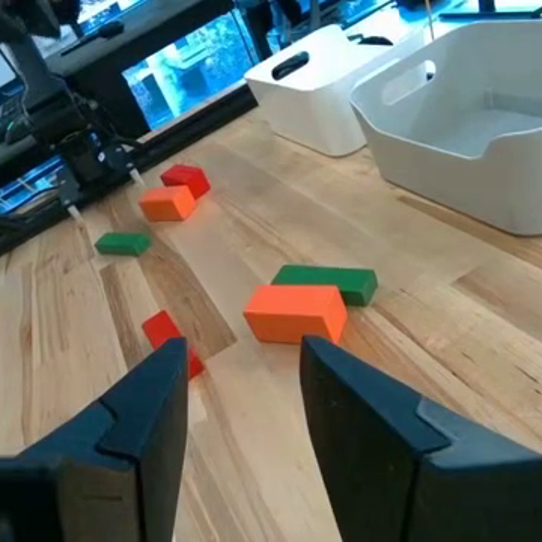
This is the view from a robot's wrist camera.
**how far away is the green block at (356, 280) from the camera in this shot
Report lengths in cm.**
33.9 cm

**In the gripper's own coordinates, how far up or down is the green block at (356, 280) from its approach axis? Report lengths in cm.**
down: 6.8 cm

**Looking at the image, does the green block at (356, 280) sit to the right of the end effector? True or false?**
true

